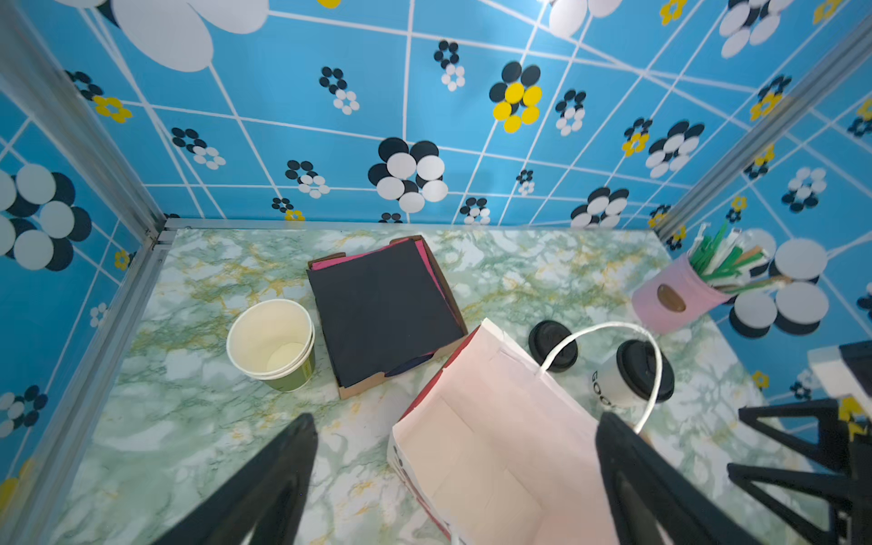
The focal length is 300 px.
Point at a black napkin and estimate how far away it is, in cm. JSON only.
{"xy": [381, 311], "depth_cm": 49.8}
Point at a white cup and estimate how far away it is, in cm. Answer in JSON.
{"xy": [605, 382], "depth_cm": 50.8}
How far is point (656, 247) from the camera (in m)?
0.846
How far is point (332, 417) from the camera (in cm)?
44.1
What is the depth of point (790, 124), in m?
0.619
